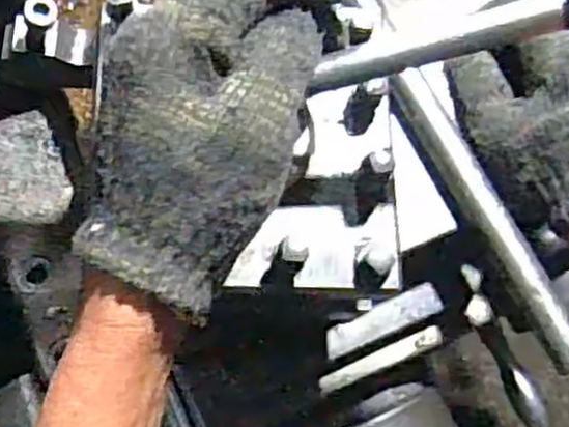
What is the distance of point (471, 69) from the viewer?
1.543ft

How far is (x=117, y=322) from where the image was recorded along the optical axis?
27.8cm

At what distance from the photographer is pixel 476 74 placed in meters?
0.47

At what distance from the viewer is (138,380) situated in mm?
289

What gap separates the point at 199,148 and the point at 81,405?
0.10 m

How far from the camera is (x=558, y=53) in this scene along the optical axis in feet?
1.42

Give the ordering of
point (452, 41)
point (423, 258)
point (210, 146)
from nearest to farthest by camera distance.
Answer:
point (210, 146), point (452, 41), point (423, 258)

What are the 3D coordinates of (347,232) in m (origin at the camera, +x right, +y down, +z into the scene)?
(0.027, 0.008, 0.361)

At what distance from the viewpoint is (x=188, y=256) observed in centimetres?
27.4

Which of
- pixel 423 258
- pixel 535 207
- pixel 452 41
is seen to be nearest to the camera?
pixel 452 41

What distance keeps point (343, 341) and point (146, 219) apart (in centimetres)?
25.2

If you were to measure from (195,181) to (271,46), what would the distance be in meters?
0.06

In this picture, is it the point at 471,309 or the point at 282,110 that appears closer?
the point at 282,110

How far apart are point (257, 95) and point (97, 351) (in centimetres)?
10.5

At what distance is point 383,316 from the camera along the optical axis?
0.50 m

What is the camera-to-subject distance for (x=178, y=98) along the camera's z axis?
0.27 meters

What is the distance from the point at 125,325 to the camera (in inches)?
10.96

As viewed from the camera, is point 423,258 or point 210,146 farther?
point 423,258

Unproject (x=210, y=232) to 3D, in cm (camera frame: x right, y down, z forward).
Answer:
(-2.5, 0.6, 27.2)

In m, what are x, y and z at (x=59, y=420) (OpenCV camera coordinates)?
(-0.079, 0.072, 0.280)

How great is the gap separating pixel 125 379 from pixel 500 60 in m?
0.29

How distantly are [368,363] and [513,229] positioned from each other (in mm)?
129

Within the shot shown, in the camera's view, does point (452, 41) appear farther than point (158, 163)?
Yes
